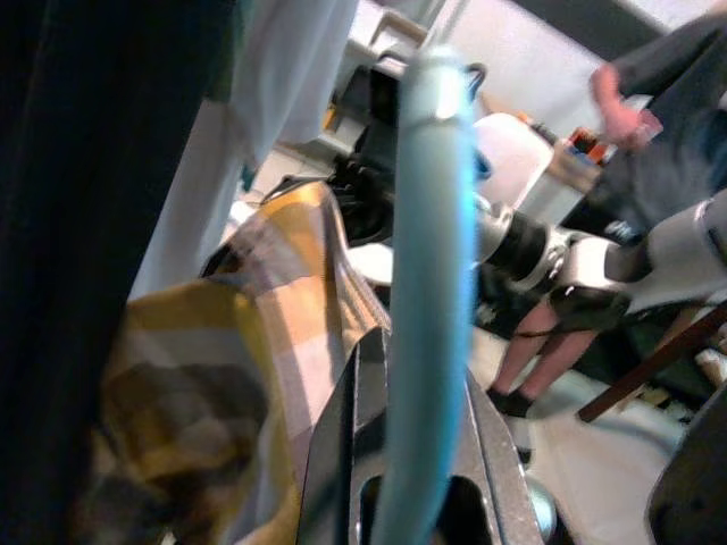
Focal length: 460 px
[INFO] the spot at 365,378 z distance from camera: 0.084 metres
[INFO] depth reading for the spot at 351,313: 0.127 metres
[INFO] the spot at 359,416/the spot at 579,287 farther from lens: The spot at 579,287
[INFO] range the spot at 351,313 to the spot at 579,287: 0.311 metres
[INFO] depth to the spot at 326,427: 0.076 metres
